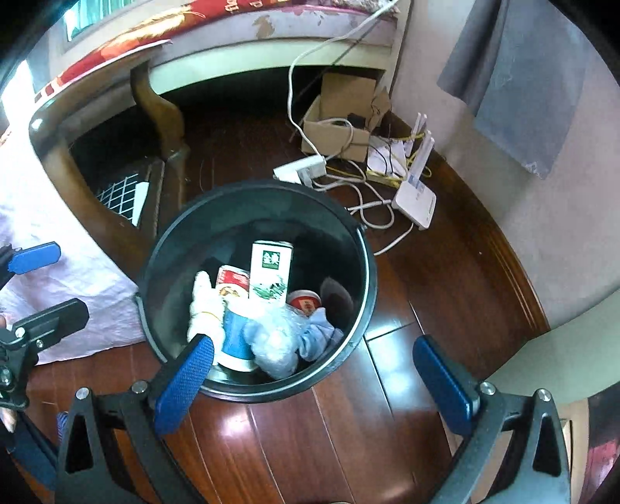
Need depth of the point at (235, 340) from the camera. Answer in m.
~0.282m
How much distance separates the camera from the point at (398, 223), in m?
~0.565m
Next, the distance between the point at (480, 160) and the point at (235, 340). Answer in m.
~0.707m
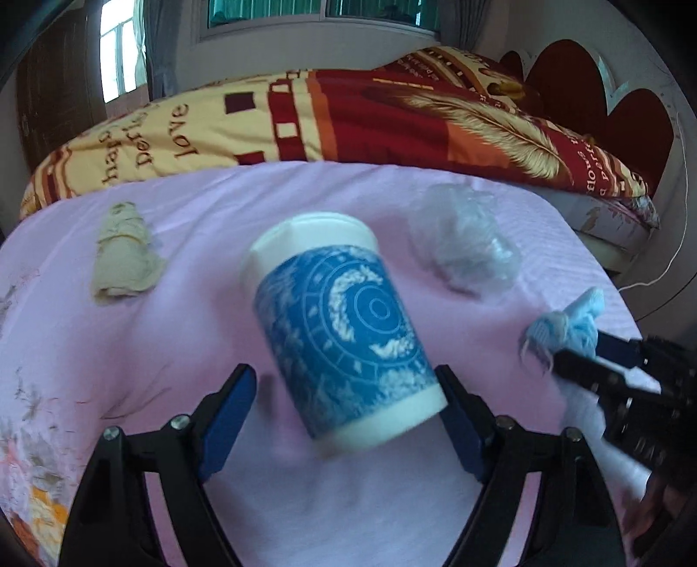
Need depth of the point at (458, 231) from the camera. Answer in m.
~0.151m
How much distance separates the camera from the point at (459, 288), in m?
~0.169m
Next, the distance between the point at (458, 231) and the point at (162, 118). Answer in m.
~0.445m
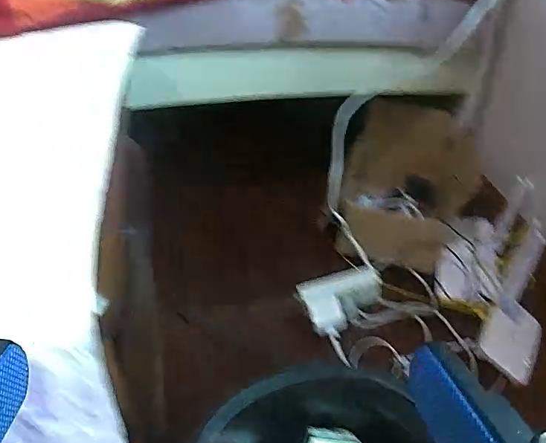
Need depth of the point at (367, 1) from the camera. Answer in m.
~0.724m
How much distance separates the camera from the point at (169, 135), in m?
~1.195m
Next, the distance between the point at (252, 169) and the point at (291, 169). Answer in m.
~0.093m
